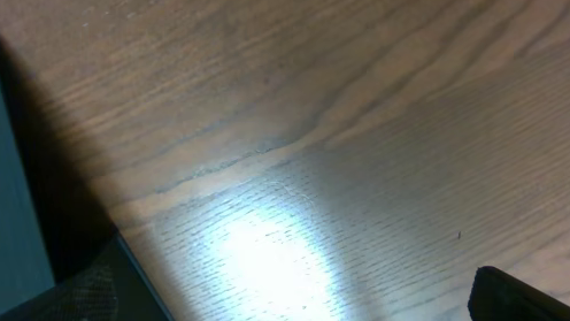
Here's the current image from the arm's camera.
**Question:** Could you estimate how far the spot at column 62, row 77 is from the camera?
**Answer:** 24.7 centimeters or so.

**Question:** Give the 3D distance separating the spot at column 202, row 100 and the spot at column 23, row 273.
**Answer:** Best guess: 14.5 centimeters.

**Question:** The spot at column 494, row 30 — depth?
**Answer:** Estimated at 25.0 centimeters.

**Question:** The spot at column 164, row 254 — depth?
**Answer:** Somewhere near 29.1 centimeters.

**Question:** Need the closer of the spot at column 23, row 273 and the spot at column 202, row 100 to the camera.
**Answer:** The spot at column 23, row 273 is closer.

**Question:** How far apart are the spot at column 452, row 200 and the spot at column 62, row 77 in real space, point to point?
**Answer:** They're about 29.3 centimeters apart.

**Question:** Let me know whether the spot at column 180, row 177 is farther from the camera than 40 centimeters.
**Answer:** no

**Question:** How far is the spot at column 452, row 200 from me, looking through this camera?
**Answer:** About 28.8 centimeters.

